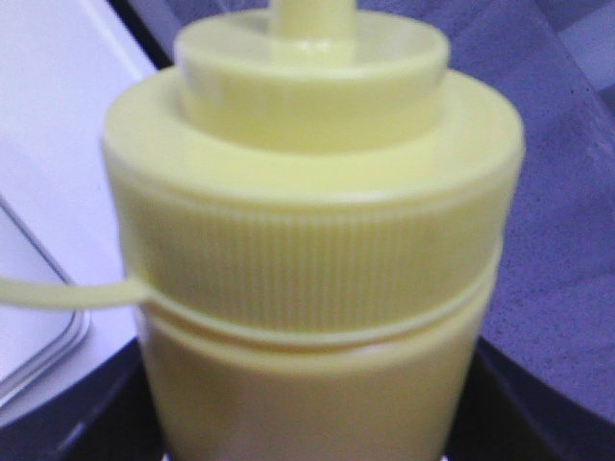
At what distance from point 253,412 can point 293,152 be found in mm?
36

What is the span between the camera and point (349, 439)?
0.224ft

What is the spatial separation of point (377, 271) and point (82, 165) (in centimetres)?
29.5

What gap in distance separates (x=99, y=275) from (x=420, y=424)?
26.1 centimetres

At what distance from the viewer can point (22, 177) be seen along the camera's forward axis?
0.284 meters

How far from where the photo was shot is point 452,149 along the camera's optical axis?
75mm

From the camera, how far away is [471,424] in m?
0.084

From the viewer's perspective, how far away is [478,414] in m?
0.082

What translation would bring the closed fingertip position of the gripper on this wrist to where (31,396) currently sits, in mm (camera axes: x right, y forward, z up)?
(-136, 117, -55)

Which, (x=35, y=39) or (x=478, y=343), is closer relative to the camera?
(x=478, y=343)

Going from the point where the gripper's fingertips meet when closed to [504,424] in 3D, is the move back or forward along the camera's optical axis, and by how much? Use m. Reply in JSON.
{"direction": "back", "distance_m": 0.042}

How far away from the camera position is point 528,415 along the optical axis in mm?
69

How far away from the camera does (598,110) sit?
0.707 meters

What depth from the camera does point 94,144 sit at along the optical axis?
318 millimetres

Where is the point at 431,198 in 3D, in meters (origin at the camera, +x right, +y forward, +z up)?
(0.016, 0.061, 0.003)

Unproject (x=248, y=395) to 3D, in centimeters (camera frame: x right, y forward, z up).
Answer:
(-0.8, 6.4, -2.4)

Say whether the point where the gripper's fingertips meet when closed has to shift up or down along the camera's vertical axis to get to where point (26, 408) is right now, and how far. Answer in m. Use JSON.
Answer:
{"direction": "down", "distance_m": 0.059}

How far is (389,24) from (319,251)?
48mm

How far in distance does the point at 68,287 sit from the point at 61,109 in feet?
0.446

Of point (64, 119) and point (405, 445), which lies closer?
point (405, 445)

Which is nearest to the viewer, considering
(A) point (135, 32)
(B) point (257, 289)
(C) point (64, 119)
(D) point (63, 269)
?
(B) point (257, 289)

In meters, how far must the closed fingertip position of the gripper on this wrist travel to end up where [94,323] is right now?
0.188

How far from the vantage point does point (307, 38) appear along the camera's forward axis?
2.51 inches

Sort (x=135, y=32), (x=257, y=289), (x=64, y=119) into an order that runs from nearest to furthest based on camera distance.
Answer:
(x=257, y=289) → (x=64, y=119) → (x=135, y=32)

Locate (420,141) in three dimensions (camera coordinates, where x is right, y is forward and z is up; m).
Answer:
(0.018, 0.072, 0.012)
